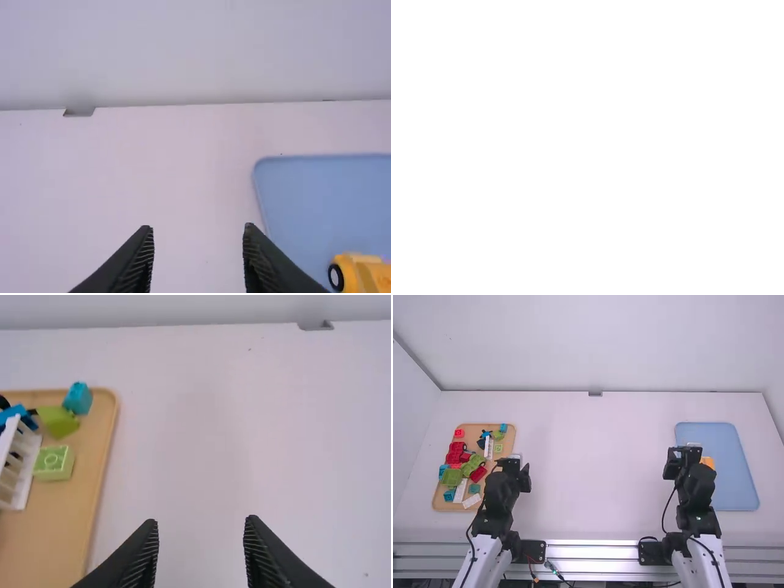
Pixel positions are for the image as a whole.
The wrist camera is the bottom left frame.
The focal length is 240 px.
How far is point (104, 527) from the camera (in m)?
0.234
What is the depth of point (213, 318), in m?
0.477
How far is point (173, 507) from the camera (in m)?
0.246
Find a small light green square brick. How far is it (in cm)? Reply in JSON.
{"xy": [54, 462], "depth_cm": 24.7}
